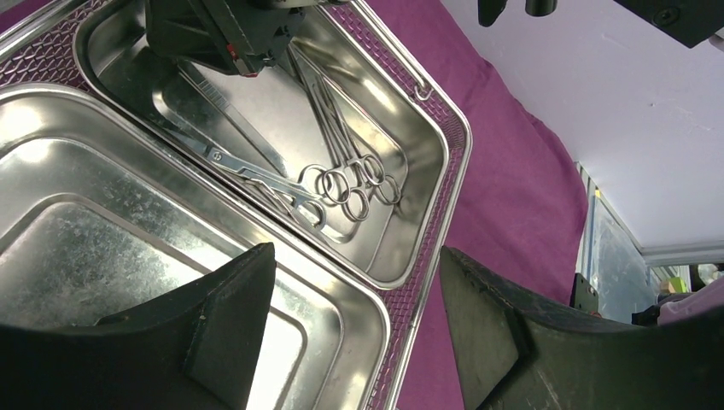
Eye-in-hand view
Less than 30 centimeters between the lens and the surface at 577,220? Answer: no
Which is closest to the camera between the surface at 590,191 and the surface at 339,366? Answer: the surface at 339,366
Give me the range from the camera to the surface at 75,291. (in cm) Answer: 18.5 centimeters
